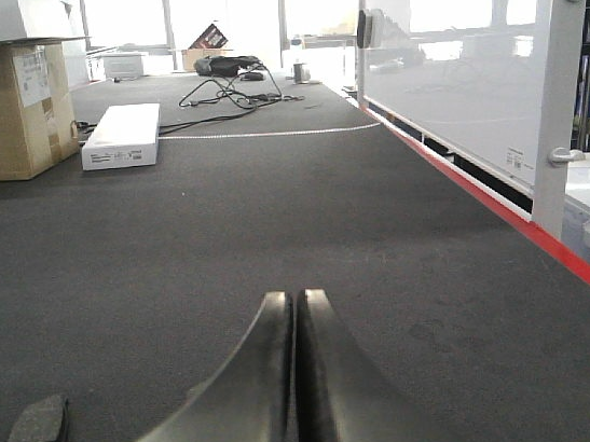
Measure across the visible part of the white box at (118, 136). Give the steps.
Real size ≈ 13.9 cm
Endpoints: (88, 139), (157, 133)
Apparent size = sqrt((157 - 88)^2 + (139 - 133)^2) = 69 px
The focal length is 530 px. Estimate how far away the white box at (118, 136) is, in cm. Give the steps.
Distance = focal length * real size / apparent size = 530 * 13.9 / 69 = 106.8 cm
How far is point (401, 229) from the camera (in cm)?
70.1
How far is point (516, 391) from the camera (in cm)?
39.1
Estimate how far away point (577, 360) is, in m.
0.422
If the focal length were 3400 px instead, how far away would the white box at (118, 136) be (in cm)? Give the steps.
Distance = focal length * real size / apparent size = 3400 * 13.9 / 69 = 684.9 cm
